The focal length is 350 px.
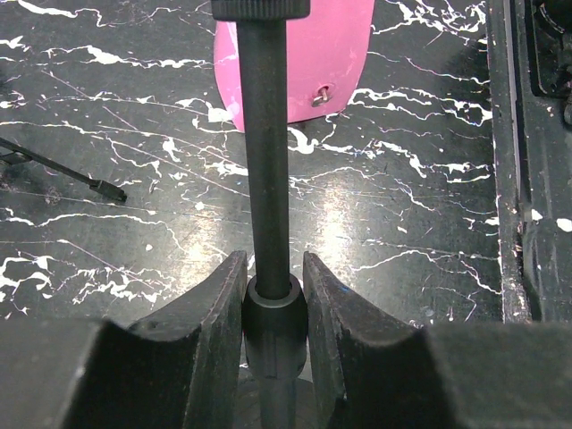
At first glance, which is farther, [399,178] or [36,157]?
[399,178]

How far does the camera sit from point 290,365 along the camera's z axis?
4.88 inches

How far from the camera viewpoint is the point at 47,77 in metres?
0.283

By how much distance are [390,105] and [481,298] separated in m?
0.186

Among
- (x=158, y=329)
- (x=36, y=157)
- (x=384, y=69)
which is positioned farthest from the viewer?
(x=384, y=69)

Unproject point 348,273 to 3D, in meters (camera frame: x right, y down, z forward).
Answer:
(0.054, 0.044, 0.277)

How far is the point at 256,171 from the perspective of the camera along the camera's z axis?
97 millimetres

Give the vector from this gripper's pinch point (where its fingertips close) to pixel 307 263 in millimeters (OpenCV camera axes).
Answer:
(12, -2, -26)

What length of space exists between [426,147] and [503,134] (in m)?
0.086

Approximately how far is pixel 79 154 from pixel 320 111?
0.197m

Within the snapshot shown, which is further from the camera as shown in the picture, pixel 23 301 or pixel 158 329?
pixel 23 301

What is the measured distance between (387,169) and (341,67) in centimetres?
9.4

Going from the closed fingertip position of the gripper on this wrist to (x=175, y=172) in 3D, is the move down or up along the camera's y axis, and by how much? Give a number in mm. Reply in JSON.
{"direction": "up", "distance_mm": 53}

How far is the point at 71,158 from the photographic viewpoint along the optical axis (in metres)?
0.270

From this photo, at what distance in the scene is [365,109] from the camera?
0.315m

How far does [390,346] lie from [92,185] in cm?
25.7

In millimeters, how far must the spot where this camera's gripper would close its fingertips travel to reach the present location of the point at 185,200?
147

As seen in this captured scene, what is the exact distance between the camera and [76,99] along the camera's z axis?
28.1 centimetres

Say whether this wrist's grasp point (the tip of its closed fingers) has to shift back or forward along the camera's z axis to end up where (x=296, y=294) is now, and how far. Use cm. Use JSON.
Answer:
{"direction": "back", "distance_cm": 2.9}

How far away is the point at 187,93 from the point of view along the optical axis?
296 millimetres

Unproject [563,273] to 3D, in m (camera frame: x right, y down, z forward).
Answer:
(0.251, 0.050, 0.305)

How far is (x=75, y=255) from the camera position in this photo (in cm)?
25.3

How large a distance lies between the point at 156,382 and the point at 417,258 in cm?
27.5

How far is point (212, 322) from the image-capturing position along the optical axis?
0.243ft

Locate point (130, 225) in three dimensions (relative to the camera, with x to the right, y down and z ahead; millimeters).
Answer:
(-113, 6, 263)

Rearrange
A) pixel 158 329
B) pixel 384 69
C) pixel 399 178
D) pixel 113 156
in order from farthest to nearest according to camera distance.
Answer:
1. pixel 384 69
2. pixel 399 178
3. pixel 113 156
4. pixel 158 329

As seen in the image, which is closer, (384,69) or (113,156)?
(113,156)
